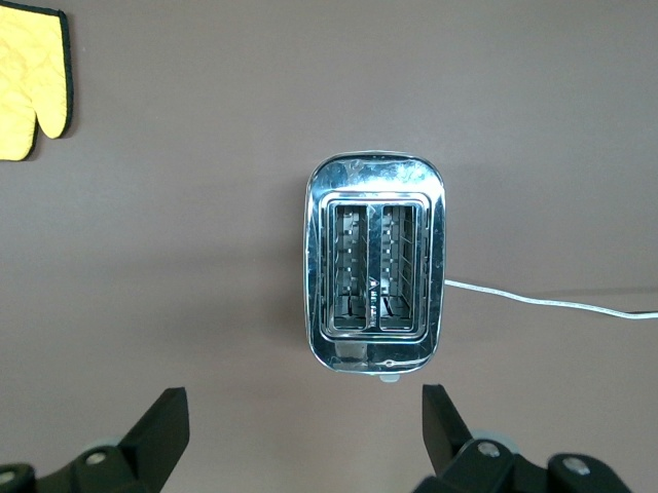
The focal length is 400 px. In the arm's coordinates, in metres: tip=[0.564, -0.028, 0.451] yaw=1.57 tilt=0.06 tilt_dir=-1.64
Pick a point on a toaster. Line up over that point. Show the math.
Toaster: at (375, 262)
Spot straight below the gripper: (334, 273)
Offset right in the picture ≈ 0.046 m
Offset up in the picture ≈ 0.012 m
Picture right, in the arm's axes = (cos(yaw), sin(yaw)) = (cos(1.57), sin(1.57)) = (0.001, 1.000)
Picture up, in the arm's axes = (-sin(yaw), cos(yaw)) = (-1.000, 0.001)
Move = offset right * picture right + offset up * picture up = 0.046 * (0.001, 1.000) + 0.012 * (-1.000, 0.001) = (-0.012, 0.046) m
New position = tip + move = (0.564, -0.028) + (-0.012, 0.046) = (0.552, 0.018) m
Length of the move = sqrt((-0.012)^2 + 0.046^2) = 0.048 m
Lined up before moving (within 0.02 m)? 0.048 >= 0.02, so no
